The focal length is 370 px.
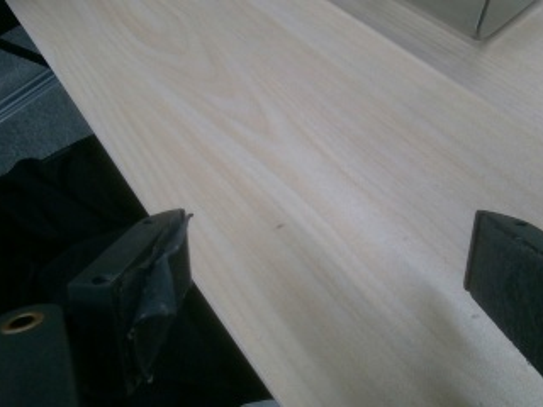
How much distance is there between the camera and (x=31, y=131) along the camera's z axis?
3.927ft

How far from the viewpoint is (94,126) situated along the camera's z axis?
0.627ft

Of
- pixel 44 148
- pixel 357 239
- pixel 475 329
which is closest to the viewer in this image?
pixel 475 329

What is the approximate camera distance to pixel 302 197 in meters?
0.147

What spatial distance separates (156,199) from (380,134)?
9.9cm

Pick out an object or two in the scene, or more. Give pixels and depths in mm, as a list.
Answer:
- box [477,17]: 143 mm

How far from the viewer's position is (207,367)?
21.5cm

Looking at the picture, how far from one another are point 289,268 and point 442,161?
0.072m

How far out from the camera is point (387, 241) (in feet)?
0.433

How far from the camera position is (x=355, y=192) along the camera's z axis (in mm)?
143

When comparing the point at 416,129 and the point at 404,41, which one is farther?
the point at 404,41

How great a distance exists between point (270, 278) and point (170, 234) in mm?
59

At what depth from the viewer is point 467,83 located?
0.501ft

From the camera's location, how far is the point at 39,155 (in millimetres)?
1138

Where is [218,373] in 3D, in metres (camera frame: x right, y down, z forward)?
(-0.031, 0.099, 0.215)

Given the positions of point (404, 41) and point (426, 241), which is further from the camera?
point (404, 41)

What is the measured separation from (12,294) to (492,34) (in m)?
0.313

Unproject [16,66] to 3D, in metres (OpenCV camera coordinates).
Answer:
(-0.913, -0.491, 1.369)
